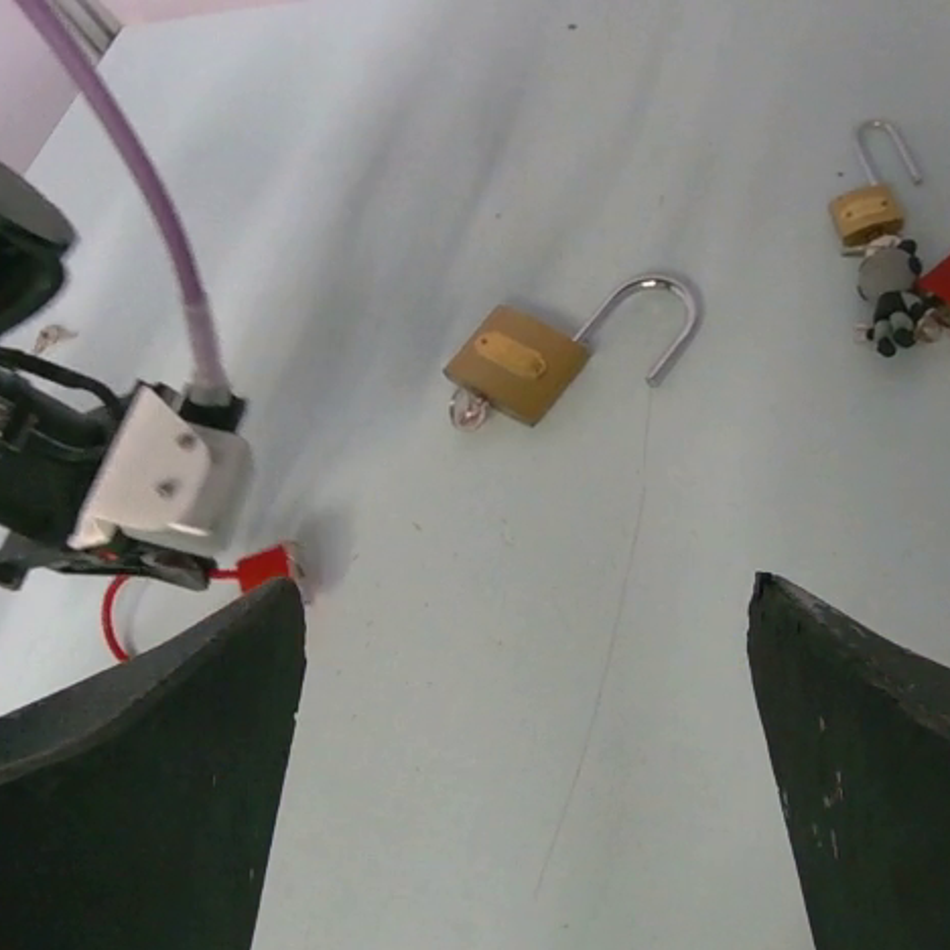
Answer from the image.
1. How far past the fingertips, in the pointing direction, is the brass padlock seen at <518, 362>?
That'd be 26.6 cm.
